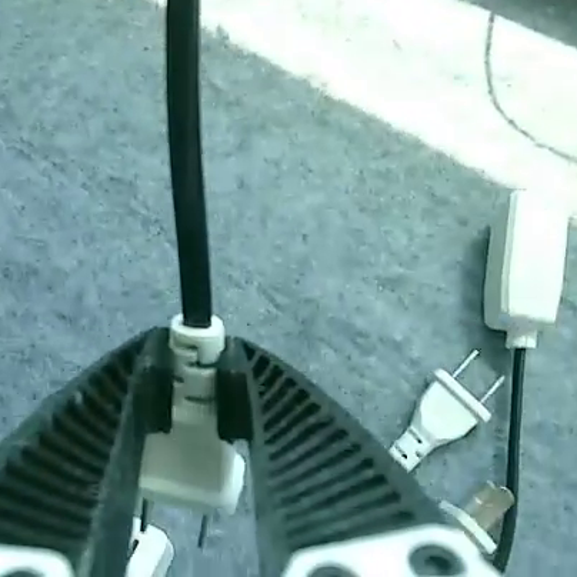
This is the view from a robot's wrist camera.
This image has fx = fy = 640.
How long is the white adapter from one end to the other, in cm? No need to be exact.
~6cm
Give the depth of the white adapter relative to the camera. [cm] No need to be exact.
~23cm
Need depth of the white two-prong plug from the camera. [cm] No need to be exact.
~13cm
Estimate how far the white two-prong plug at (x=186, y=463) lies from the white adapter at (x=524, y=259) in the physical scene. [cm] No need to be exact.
~15cm
